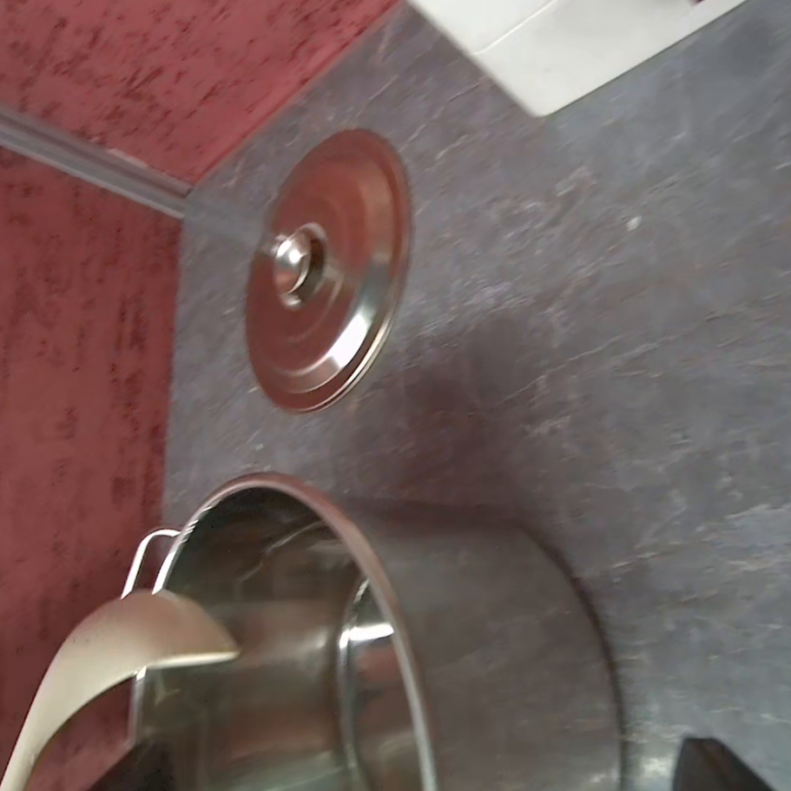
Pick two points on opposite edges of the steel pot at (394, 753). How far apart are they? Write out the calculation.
Physical span ≈ 29.5 cm
Edges: (134, 725), (618, 725)
Span in the image = 618 − 134 = 484 px
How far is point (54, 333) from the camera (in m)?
0.758
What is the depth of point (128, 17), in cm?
60.1
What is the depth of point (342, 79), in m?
0.601
